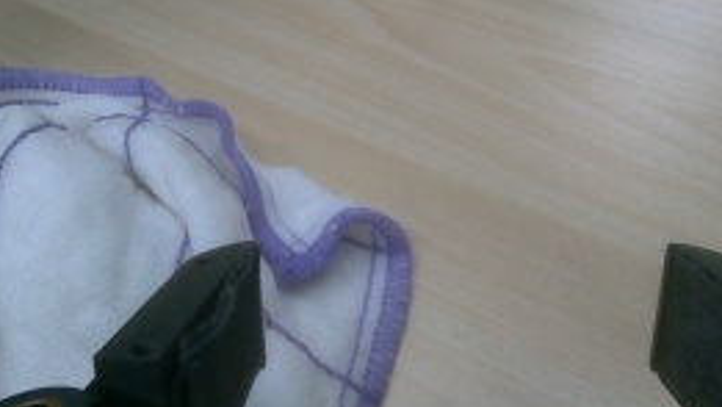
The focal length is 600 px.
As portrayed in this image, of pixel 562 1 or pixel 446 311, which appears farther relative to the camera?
pixel 562 1

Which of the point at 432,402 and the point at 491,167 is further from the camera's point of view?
the point at 491,167

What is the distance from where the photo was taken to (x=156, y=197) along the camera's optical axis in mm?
151

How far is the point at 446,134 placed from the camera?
20.3 cm

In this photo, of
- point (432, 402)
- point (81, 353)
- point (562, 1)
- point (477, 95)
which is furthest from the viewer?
point (562, 1)

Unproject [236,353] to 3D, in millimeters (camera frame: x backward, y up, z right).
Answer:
(-77, -19, -16)

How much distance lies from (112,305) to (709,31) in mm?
224

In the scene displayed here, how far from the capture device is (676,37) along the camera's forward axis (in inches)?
8.72

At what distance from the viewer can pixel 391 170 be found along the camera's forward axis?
19.6cm

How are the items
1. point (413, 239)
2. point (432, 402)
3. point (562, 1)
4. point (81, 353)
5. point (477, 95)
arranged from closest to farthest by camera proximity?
point (81, 353) < point (432, 402) < point (413, 239) < point (477, 95) < point (562, 1)

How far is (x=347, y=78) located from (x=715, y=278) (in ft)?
0.54

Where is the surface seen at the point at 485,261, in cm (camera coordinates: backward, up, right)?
(-16.9, -1.7, 3.6)

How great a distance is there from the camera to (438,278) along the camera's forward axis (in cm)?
16.8

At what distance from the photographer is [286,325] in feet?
0.52

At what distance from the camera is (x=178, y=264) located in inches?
5.27

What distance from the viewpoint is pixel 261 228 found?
16.9 centimetres

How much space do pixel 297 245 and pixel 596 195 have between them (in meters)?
0.09

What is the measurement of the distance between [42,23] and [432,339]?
0.738 feet

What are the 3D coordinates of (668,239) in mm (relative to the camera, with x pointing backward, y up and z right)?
(-167, -10, 88)

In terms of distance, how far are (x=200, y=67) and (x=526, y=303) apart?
15.6cm

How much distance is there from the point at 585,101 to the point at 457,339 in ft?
0.33

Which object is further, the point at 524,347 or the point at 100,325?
the point at 524,347

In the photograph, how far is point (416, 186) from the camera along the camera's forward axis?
0.19m
